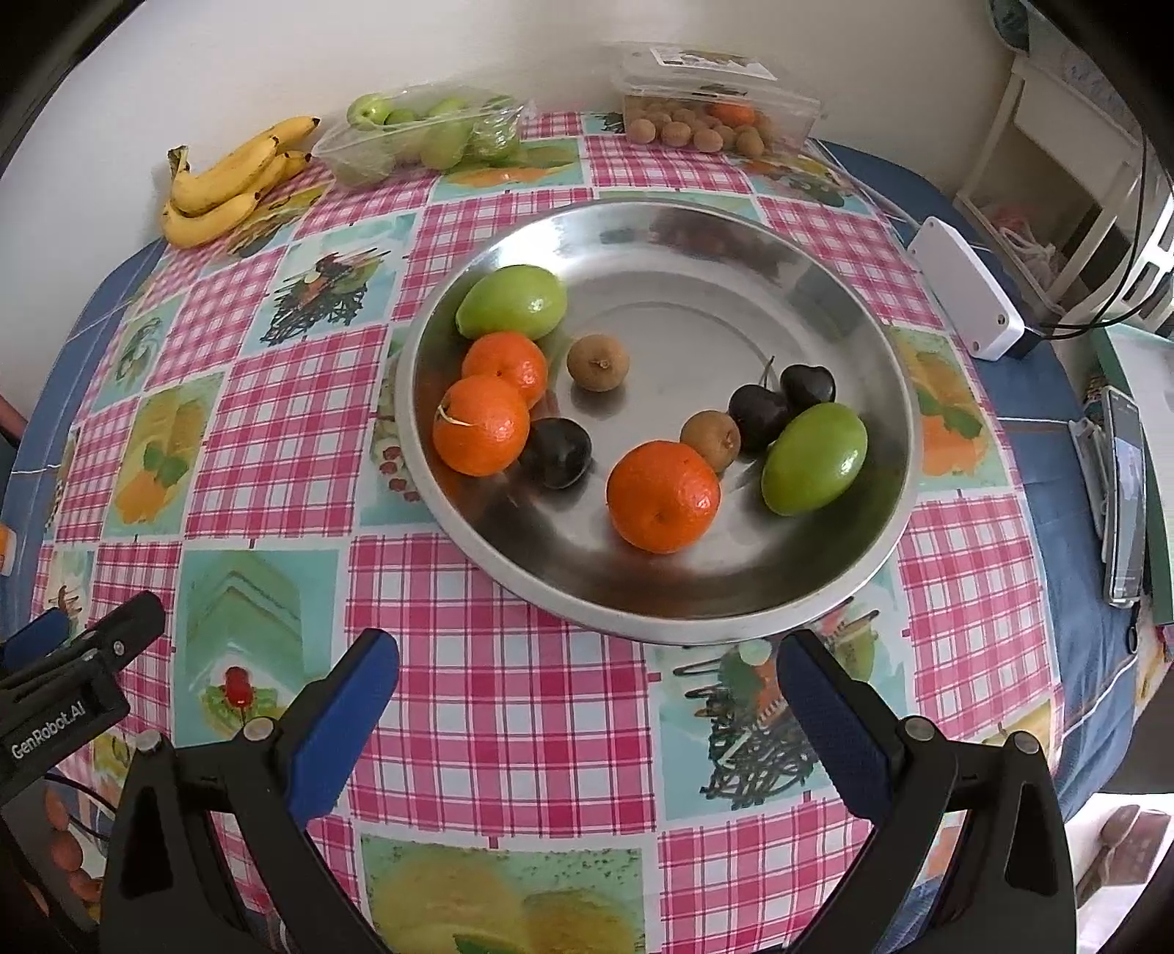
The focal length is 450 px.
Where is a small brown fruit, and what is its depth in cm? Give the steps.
Location: (596, 359)
Endpoints: (572, 376), (625, 349)
Size in pixels = sqrt((625 - 572)^2 + (376 - 349)^2) = 59 px
True size ≈ 2.6 cm
Distance from the camera = focal length * true size / size in pixels = 450 * 2.6 / 59 = 19.8 cm
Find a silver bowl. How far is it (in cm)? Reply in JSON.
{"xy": [703, 293], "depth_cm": 23.0}
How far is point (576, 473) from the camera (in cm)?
18.0
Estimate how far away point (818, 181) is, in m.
0.294
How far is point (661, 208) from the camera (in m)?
0.219
